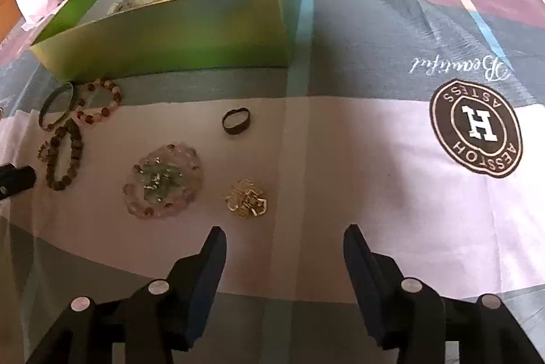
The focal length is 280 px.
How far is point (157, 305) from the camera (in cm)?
6.6
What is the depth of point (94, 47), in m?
0.196
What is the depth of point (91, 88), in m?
0.234
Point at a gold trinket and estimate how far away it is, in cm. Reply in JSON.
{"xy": [247, 199], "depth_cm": 16.4}
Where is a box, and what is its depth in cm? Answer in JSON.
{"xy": [171, 41], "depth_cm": 19.2}
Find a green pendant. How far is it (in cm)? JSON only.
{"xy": [162, 180], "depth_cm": 17.7}
